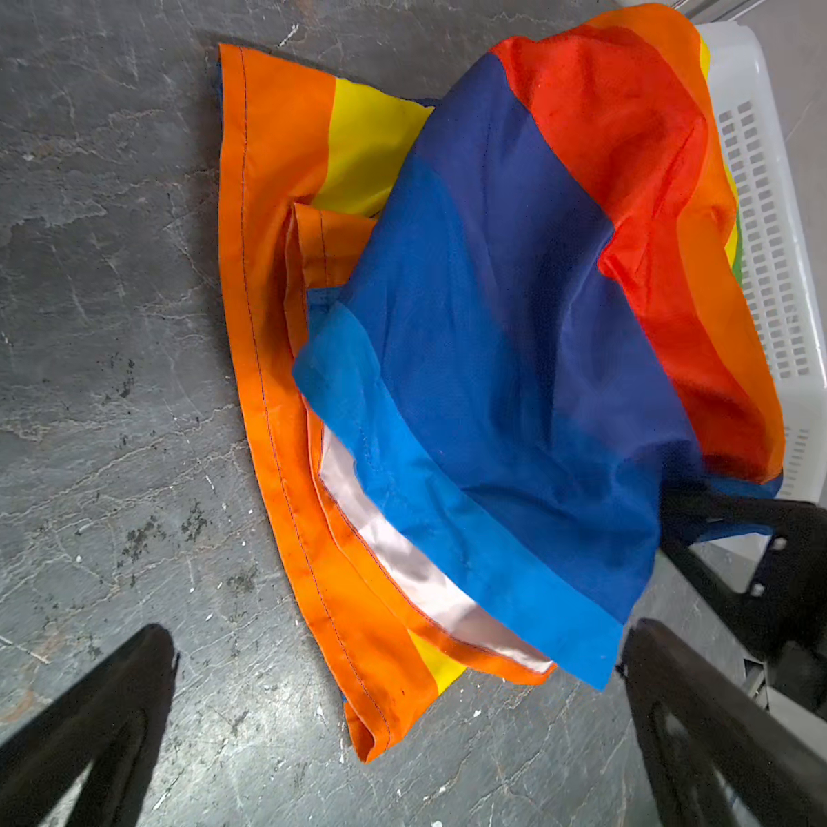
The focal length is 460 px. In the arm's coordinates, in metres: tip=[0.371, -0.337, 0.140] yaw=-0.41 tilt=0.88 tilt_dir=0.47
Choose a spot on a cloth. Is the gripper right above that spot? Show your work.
Cloth: pixel (533, 371)
Going straight down, the gripper lands at: (211, 571)
Gap right in the image ≈ 0.106 m
Gap up in the image ≈ 0.079 m
Image right, in the arm's axes = (cos(yaw), sin(yaw)) = (cos(-0.41), sin(-0.41)) = (0.917, -0.399)
Image up, in the arm's axes = (-sin(yaw), cos(yaw)) = (0.399, 0.917)
Move = gap right * image right + gap up * image up = 0.106 * (0.917, -0.399) + 0.079 * (0.399, 0.917) = (0.129, 0.030) m
Goal = tip + move = (0.371, -0.337) + (0.129, 0.030) = (0.500, -0.307) m
Distance to move = sqrt(0.129^2 + 0.030^2) = 0.132 m
Lined up (within 0.02 m)? 0.132 >= 0.02, so no
